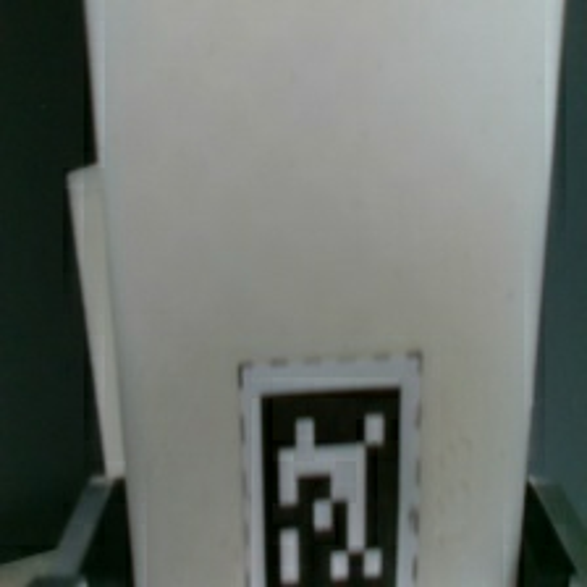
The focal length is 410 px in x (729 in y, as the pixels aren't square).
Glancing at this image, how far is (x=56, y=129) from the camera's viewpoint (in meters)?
0.230

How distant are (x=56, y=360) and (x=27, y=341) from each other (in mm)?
17

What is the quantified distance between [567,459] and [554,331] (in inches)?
2.03

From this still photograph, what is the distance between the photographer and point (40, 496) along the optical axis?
0.249 m

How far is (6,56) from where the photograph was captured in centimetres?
22.4

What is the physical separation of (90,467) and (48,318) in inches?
2.19

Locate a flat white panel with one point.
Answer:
(302, 250)

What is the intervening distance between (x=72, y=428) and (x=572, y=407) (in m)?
0.315

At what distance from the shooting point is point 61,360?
0.243m

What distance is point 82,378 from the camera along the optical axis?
245 mm

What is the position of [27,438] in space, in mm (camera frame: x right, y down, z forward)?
(-160, 50, 245)

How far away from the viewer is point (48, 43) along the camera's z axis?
0.740ft

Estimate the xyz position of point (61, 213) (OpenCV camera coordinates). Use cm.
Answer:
(-13.4, -2.4, 23.5)

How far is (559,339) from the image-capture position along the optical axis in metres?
0.266

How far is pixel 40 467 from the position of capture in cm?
24.8
